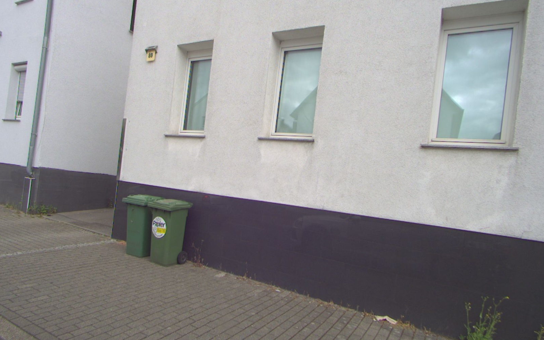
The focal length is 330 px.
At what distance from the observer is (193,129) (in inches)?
224

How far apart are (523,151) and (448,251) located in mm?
1188

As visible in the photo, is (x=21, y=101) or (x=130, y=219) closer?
(x=130, y=219)

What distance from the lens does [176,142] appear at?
5.52m

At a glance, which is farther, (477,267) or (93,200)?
(93,200)

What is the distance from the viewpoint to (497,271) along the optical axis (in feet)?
11.2

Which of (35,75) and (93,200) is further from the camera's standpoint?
(93,200)

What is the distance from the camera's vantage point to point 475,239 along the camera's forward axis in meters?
3.53

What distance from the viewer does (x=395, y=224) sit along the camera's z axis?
3.88 metres

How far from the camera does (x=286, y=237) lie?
14.6 ft

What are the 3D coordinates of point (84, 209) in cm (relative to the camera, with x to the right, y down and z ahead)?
(-494, 101, 850)

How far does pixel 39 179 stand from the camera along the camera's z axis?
294 inches

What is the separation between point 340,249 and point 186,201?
8.26 feet

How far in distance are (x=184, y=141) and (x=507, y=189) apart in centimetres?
433

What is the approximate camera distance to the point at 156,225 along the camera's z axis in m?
4.78

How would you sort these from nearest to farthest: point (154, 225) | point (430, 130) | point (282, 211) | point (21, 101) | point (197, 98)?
1. point (430, 130)
2. point (282, 211)
3. point (154, 225)
4. point (197, 98)
5. point (21, 101)

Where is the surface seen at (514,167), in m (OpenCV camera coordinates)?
(2.41, -0.02, 3.48)

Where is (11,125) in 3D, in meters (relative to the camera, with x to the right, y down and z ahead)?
(-6.59, -1.10, 8.17)

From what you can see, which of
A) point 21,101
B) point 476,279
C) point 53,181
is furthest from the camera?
point 21,101

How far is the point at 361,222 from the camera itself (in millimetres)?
4036

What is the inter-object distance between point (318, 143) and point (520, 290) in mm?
2554

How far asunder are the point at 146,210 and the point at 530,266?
472 cm

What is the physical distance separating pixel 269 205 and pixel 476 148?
2462mm
